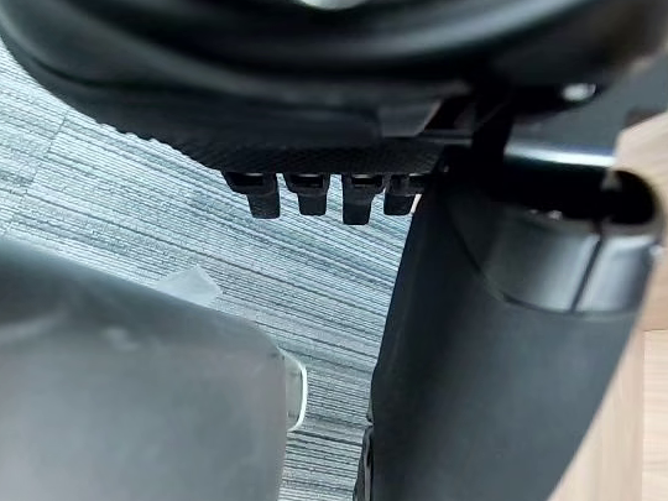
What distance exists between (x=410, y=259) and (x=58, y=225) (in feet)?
1.558

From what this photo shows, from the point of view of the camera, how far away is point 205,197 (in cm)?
48.2

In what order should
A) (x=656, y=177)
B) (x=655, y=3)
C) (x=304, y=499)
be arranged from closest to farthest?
(x=655, y=3)
(x=656, y=177)
(x=304, y=499)

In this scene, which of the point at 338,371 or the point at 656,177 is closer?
the point at 656,177

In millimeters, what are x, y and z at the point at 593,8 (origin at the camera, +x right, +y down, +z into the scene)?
(26, -24, 38)

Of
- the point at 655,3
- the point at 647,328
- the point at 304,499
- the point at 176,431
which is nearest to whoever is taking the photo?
the point at 655,3

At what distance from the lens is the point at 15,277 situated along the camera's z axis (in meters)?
0.052

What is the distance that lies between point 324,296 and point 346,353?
0.087 meters

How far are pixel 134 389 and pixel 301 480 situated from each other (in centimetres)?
47.7

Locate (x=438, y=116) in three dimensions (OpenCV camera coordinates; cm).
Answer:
(1.4, -1.8, 5.0)

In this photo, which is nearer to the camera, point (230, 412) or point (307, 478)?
point (230, 412)

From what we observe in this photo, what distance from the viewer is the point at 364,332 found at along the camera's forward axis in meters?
0.531

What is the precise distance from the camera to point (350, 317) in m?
0.528

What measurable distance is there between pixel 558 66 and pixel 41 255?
81mm

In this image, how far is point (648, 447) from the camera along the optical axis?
0.515 metres

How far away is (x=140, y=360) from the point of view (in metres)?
0.061

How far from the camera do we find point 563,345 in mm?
44

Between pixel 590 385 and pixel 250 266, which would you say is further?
pixel 250 266

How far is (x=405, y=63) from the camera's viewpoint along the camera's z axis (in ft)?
0.136

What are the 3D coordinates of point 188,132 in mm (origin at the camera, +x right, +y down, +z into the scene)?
(-21, -17, 55)

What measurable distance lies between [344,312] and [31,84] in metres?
0.458

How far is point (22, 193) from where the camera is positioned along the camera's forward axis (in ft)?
1.336

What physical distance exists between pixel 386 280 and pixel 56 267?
520 millimetres
